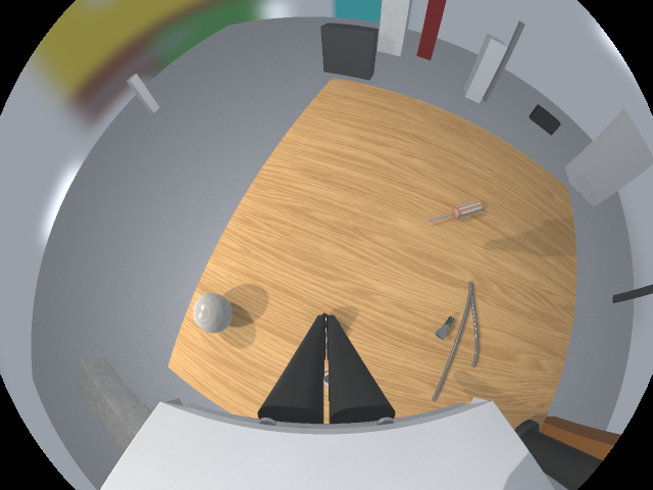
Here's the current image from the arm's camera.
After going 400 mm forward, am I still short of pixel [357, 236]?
Nope

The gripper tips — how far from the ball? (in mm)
182

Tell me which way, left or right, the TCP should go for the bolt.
right

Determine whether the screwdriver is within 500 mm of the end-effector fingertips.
Yep

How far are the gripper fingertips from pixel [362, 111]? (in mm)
437

